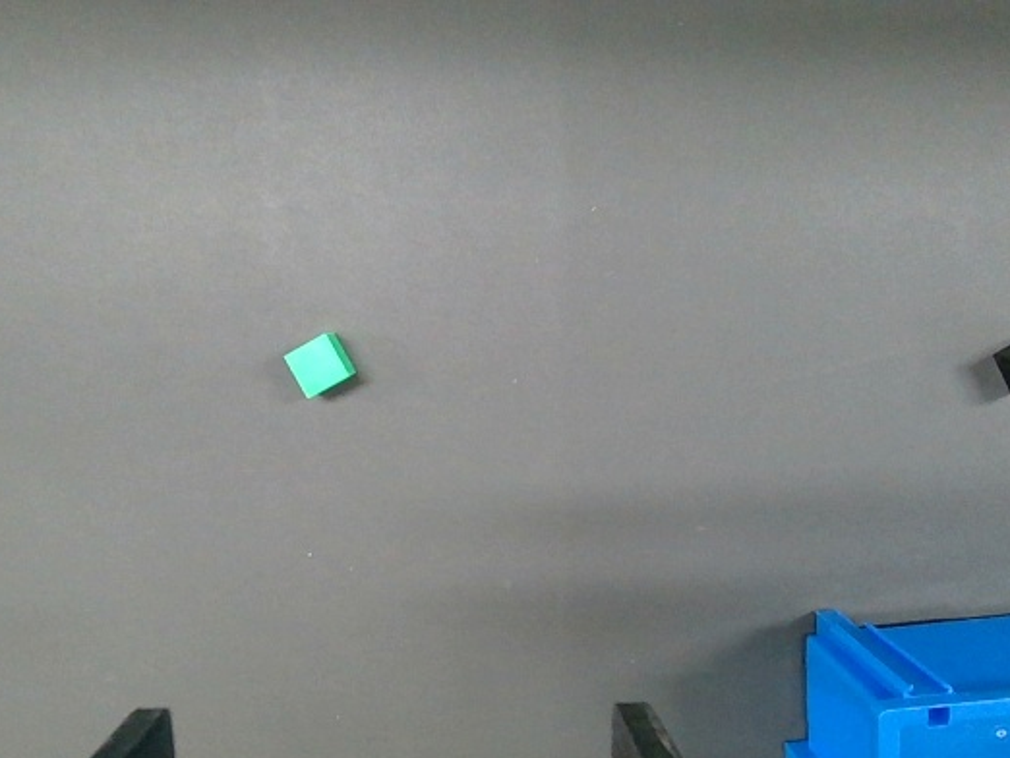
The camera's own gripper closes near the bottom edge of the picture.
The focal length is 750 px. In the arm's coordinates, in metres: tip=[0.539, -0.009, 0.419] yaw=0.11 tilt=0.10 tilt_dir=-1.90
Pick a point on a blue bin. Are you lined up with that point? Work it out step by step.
Blue bin: at (929, 714)
Going straight down, the gripper lands at: (453, 455)
Offset right in the picture ≈ 0.300 m
Offset up in the picture ≈ -0.149 m
Picture right, in the arm's axes = (cos(yaw), sin(yaw)) = (cos(0.11), sin(0.11)) = (0.994, 0.110)
Picture up, in the arm's axes = (-sin(yaw), cos(yaw)) = (-0.110, 0.994)
Move = offset right * picture right + offset up * picture up = 0.300 * (0.994, 0.110) + (-0.149) * (-0.110, 0.994) = (0.315, -0.115) m
New position = tip + move = (0.539, -0.009) + (0.315, -0.115) = (0.854, -0.124) m
Length of the move = sqrt(0.315^2 + (-0.115)^2) = 0.335 m
Lined up (within 0.02 m)? 0.335 >= 0.02, so no
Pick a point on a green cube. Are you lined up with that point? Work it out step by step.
Green cube: at (318, 366)
Going straight down, the gripper lands at: (453, 455)
Offset right in the picture ≈ -0.095 m
Offset up in the picture ≈ 0.072 m
Picture right, in the arm's axes = (cos(yaw), sin(yaw)) = (cos(0.11), sin(0.11)) = (0.994, 0.110)
Picture up, in the arm's axes = (-sin(yaw), cos(yaw)) = (-0.110, 0.994)
Move = offset right * picture right + offset up * picture up = -0.095 * (0.994, 0.110) + 0.072 * (-0.110, 0.994) = (-0.102, 0.061) m
New position = tip + move = (0.539, -0.009) + (-0.102, 0.061) = (0.437, 0.052) m
Length of the move = sqrt((-0.102)^2 + 0.061^2) = 0.119 m
Lined up (within 0.02 m)? 0.119 >= 0.02, so no
